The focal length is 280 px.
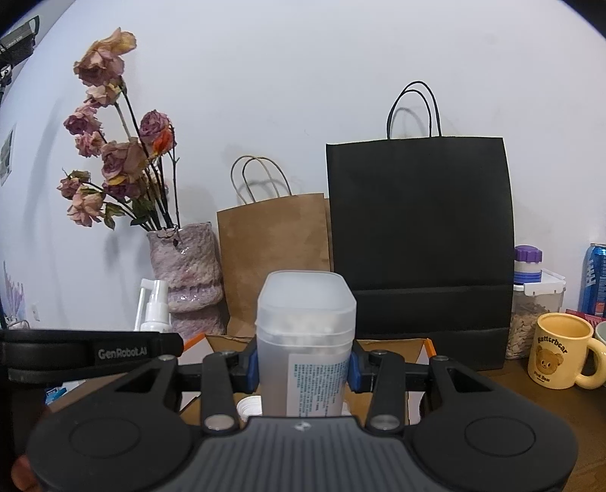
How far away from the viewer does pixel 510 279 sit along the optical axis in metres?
0.307

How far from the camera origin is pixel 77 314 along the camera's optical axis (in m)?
0.796

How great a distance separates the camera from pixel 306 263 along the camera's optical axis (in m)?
0.437

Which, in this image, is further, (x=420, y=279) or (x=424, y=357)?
(x=420, y=279)

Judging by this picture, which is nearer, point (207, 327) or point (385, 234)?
point (385, 234)

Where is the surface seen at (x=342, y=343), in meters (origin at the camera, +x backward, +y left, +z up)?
(-0.100, -0.014, -0.025)

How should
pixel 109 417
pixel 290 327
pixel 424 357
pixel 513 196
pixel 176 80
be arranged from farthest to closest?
pixel 176 80 → pixel 513 196 → pixel 424 357 → pixel 290 327 → pixel 109 417

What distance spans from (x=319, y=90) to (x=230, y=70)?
209mm

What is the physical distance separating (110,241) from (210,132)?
0.434 meters

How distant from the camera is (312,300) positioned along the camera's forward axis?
0.103 metres

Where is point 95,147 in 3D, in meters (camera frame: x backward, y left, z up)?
(-0.406, 0.418, 0.253)

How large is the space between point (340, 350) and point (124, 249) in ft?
2.429

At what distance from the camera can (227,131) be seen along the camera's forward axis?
497mm

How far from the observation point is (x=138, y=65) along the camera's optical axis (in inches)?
20.51

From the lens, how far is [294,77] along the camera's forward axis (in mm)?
438

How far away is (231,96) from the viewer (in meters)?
0.478

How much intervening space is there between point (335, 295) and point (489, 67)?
563mm

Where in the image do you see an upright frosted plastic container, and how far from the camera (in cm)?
(306, 333), 9.8 cm
